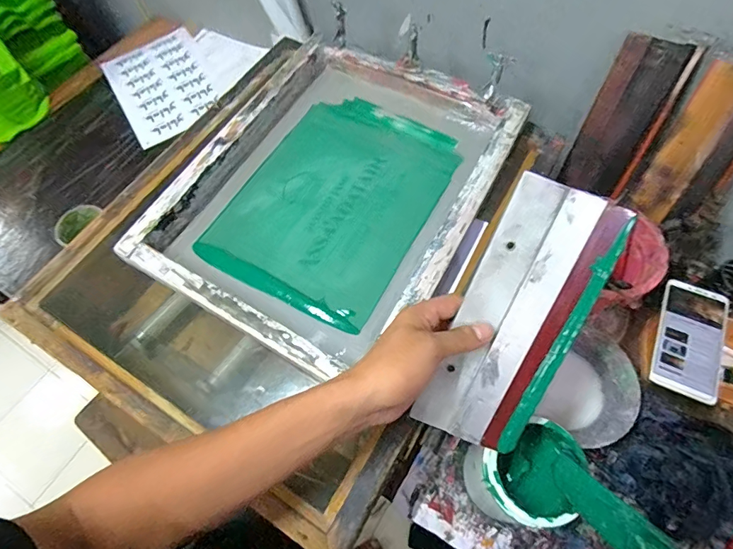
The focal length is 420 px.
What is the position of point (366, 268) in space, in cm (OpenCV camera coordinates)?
(0.0, -0.7, 51.5)

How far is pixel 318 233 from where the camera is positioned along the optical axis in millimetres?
537

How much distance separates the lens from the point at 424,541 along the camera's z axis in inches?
45.56

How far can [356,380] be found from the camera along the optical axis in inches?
12.90

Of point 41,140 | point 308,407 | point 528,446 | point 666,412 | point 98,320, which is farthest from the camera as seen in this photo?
point 41,140

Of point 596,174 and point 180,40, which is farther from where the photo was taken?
point 180,40

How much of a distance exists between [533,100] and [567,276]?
0.45 meters

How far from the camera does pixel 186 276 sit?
0.48 meters

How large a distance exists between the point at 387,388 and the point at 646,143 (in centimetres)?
53.6

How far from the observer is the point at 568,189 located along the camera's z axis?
336mm

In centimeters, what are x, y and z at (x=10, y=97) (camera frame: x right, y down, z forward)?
(-74.2, -36.8, 87.9)

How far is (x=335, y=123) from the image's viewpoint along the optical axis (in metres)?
0.62

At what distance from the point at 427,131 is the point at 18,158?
2.715 feet

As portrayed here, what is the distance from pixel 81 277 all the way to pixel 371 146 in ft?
1.40

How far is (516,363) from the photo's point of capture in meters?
0.37

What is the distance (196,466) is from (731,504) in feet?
1.81

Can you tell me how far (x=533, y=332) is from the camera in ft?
1.20

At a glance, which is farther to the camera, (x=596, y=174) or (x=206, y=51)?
(x=206, y=51)

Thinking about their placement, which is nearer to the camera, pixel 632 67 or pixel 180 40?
pixel 632 67

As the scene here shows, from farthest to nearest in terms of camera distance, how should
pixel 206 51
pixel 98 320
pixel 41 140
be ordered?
pixel 206 51
pixel 41 140
pixel 98 320

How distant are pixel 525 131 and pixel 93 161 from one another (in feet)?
2.62

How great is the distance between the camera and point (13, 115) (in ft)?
2.96

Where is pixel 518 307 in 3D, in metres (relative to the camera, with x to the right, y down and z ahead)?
(0.131, 0.028, 0.363)
